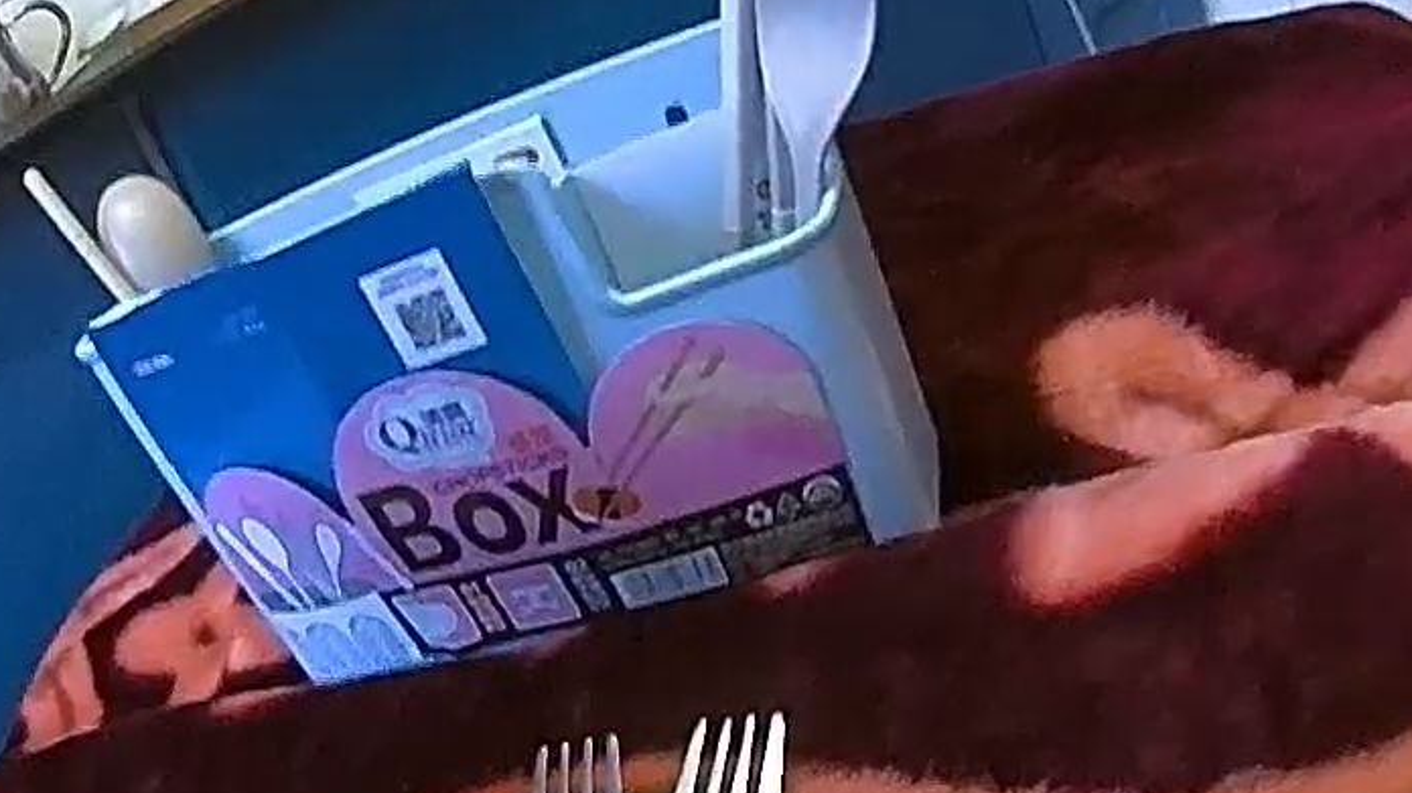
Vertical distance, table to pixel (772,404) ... 4 centimetres
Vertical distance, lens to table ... 15 centimetres
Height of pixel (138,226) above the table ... 13 centimetres
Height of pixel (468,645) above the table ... 0 centimetres
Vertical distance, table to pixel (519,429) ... 5 centimetres
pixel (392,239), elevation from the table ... 10 centimetres
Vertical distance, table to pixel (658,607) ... 0 centimetres
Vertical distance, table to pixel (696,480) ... 3 centimetres
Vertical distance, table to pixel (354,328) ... 9 centimetres
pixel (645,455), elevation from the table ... 4 centimetres
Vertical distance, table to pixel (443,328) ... 8 centimetres
